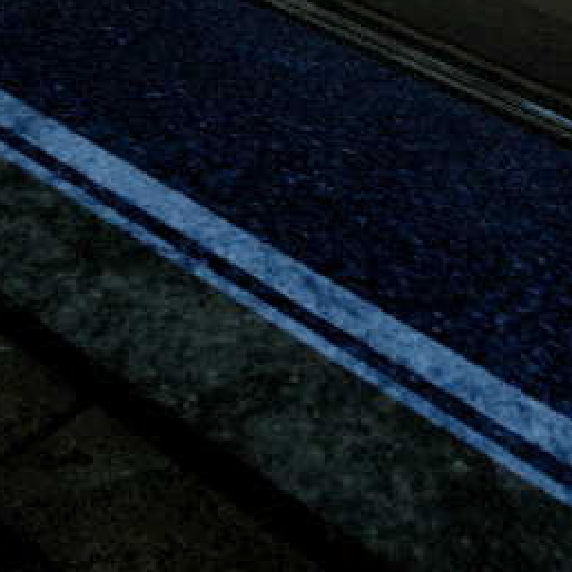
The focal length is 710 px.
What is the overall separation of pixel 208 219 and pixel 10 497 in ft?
3.59

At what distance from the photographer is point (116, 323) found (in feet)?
5.03

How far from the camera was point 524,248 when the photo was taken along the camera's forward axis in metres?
2.56

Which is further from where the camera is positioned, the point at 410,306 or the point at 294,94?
the point at 294,94

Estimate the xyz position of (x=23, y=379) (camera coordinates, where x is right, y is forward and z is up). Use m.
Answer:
(-0.47, 1.26, -0.17)

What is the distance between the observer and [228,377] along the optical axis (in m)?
1.49

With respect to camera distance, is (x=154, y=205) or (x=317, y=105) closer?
(x=154, y=205)

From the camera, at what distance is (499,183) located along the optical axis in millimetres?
3075

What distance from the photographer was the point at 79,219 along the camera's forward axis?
5.89 feet

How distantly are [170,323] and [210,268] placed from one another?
0.90ft

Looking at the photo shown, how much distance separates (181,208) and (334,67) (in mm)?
2135

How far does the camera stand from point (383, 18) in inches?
213

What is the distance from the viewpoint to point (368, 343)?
1.74 metres

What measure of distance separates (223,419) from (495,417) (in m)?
0.65

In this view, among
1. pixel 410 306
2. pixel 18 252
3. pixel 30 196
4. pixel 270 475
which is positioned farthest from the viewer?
pixel 410 306

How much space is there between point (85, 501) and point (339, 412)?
1.91ft

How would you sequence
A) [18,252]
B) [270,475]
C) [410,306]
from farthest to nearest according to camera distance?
[410,306], [18,252], [270,475]

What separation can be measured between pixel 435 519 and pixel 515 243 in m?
1.46

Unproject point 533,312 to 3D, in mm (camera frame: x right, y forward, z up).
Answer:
(738, 2155, -82)

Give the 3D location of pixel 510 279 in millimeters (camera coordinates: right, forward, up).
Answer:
(718, 2304, 20)

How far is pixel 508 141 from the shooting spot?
3691 mm

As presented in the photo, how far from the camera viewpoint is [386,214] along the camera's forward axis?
2423 mm

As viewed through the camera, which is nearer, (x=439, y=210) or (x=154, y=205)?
(x=154, y=205)
